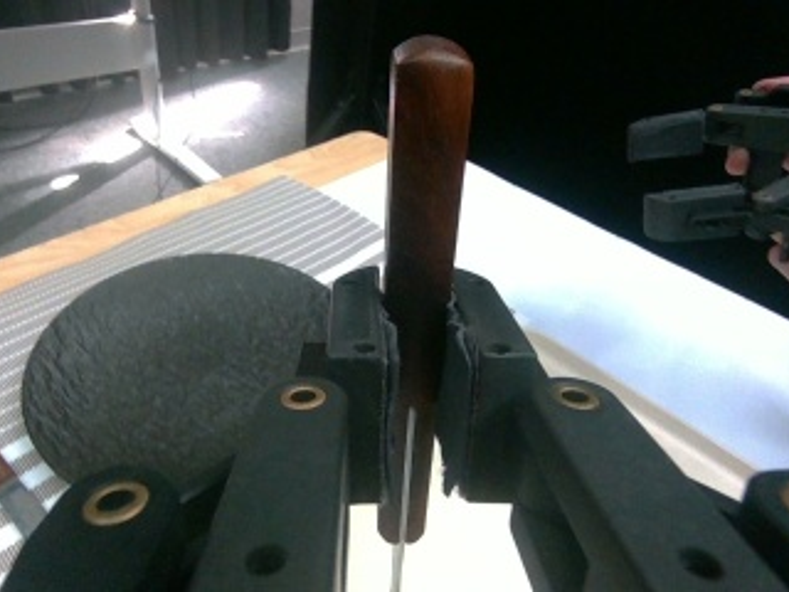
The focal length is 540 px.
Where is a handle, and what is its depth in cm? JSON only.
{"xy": [432, 67], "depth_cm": 7.6}
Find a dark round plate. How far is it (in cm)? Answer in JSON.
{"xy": [159, 356], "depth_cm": 35.0}
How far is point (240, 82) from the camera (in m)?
2.34
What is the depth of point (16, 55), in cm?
142.2
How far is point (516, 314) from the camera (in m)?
0.44
